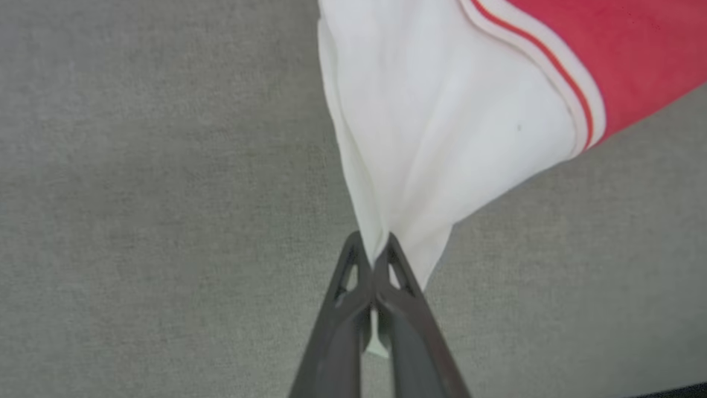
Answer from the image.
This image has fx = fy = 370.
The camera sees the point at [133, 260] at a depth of 18.4cm.
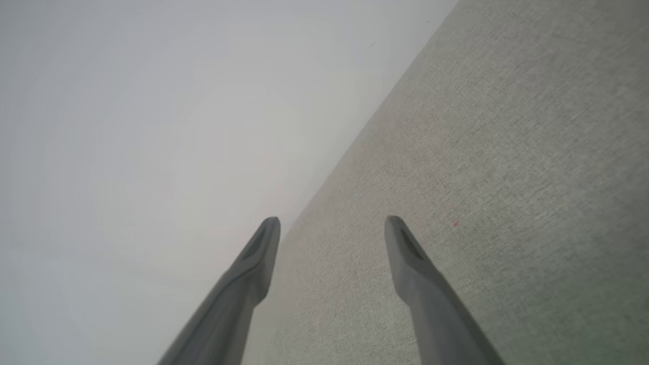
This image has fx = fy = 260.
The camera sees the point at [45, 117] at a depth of 49.7cm.
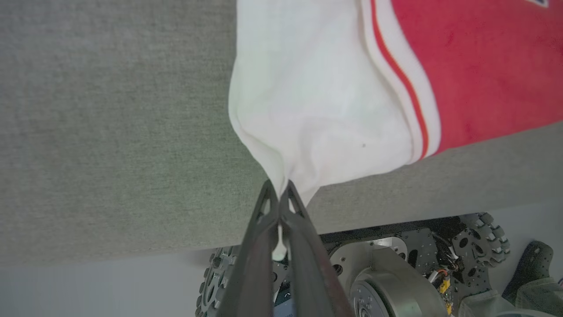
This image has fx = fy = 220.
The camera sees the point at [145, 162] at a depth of 12.3cm.
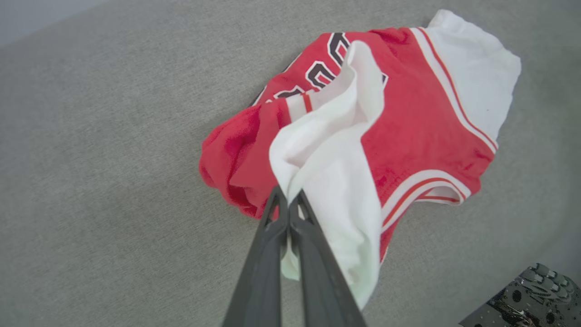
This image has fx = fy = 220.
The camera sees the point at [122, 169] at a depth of 20.3cm.
